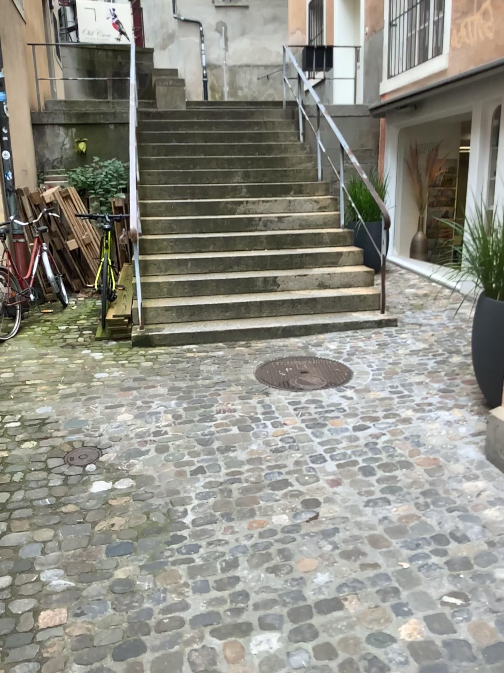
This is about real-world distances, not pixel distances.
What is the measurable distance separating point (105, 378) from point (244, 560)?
213 cm

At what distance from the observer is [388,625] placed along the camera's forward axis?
1.86m

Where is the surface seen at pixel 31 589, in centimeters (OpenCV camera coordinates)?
(-81, 96, 206)

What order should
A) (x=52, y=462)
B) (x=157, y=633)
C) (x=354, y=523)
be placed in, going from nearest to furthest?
(x=157, y=633), (x=354, y=523), (x=52, y=462)

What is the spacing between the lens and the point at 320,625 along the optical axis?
188 centimetres

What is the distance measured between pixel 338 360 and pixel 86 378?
1.87 m

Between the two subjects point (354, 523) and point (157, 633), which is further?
point (354, 523)

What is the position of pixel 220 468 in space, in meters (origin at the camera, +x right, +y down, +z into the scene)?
(-0.16, 0.71, 2.84)

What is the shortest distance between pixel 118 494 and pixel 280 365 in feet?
5.94

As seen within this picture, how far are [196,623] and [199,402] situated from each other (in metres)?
1.79

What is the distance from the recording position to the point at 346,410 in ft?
11.2

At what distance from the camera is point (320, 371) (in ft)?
13.2

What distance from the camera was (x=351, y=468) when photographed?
2.79 meters

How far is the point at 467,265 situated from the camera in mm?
3311

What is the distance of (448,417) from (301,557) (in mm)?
1465

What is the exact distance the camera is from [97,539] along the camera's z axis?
2330mm

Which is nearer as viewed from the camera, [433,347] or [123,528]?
[123,528]

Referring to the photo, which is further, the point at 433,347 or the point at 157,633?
the point at 433,347

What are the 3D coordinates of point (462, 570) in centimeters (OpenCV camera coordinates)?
(79, 91, 210)

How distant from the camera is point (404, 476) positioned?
2.69 m

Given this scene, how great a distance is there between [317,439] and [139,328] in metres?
2.29

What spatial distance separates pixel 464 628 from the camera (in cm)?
185

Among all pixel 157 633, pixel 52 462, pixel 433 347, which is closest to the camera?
pixel 157 633
